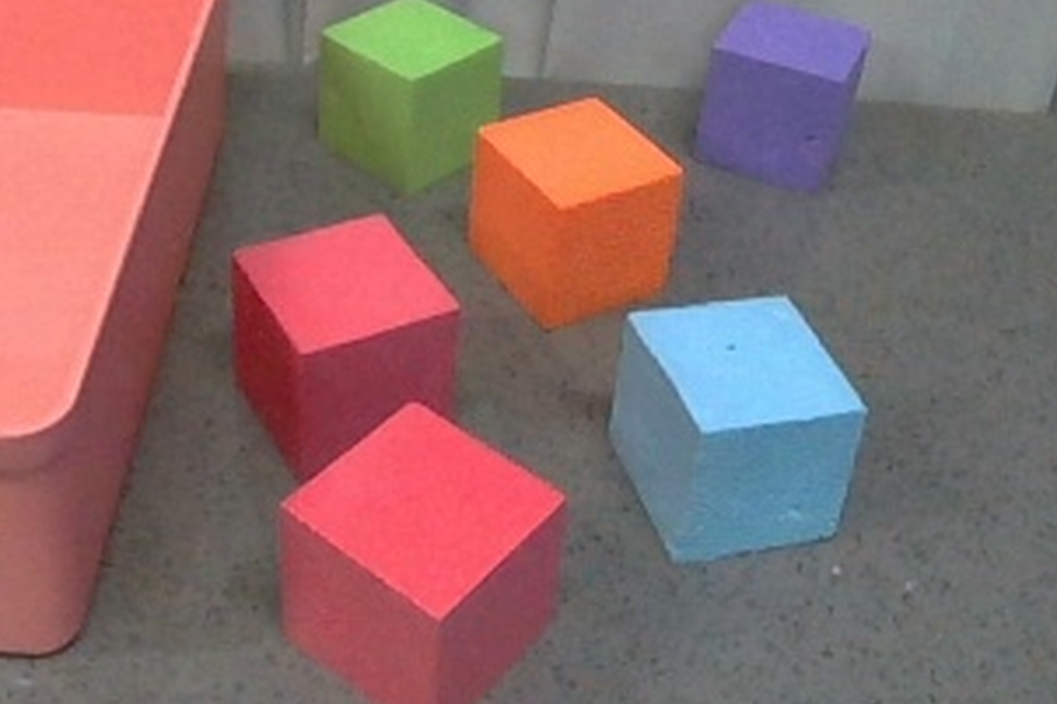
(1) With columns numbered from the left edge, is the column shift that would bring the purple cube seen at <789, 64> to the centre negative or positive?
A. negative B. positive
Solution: A
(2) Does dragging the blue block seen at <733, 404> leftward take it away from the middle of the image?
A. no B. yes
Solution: A
